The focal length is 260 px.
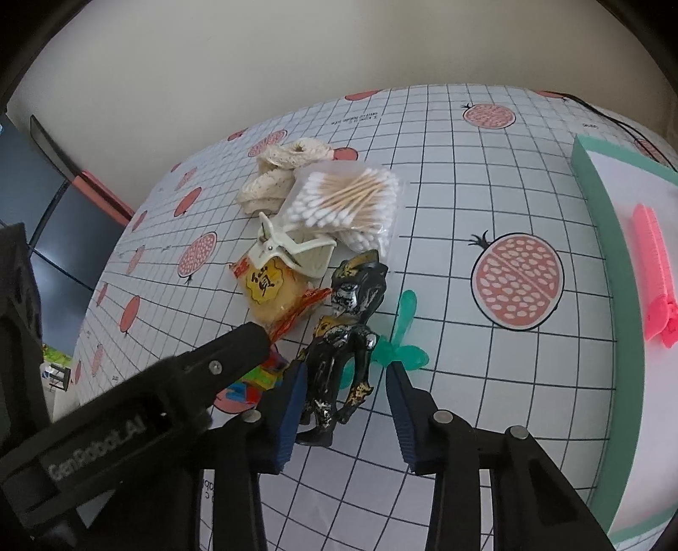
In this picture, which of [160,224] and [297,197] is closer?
[297,197]

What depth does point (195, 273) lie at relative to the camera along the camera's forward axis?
0.866 feet

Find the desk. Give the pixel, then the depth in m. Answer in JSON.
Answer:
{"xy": [487, 203], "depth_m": 0.166}

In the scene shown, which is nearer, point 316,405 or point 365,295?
point 316,405

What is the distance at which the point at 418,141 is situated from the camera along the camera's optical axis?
231 mm

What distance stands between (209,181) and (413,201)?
364 mm

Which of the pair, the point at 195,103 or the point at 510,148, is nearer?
the point at 510,148

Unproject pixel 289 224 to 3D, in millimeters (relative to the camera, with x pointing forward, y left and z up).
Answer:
(165, 32, 33)

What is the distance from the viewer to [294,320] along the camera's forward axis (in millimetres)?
159

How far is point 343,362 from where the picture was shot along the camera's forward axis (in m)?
0.113

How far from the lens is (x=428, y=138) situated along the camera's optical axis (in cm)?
22.9

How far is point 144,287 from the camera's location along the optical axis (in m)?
0.320

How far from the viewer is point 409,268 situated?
16.5 centimetres

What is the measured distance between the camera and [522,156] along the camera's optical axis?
0.575 feet

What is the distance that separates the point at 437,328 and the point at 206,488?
20.9cm

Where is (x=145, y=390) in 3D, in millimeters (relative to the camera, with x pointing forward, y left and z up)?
(49, 51, -28)

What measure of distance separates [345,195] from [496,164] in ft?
0.454

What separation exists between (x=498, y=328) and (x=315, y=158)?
20.7cm
